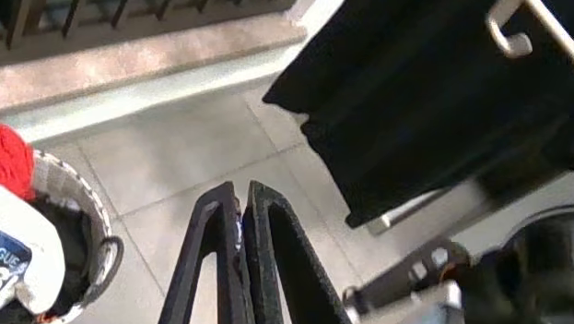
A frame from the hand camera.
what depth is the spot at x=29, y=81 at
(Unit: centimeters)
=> 123.4
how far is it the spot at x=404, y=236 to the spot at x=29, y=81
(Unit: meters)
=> 1.327
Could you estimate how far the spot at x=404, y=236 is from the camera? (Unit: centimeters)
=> 207.4
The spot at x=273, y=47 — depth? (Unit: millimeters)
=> 1773
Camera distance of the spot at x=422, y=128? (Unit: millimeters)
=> 1010
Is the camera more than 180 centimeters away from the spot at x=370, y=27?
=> No
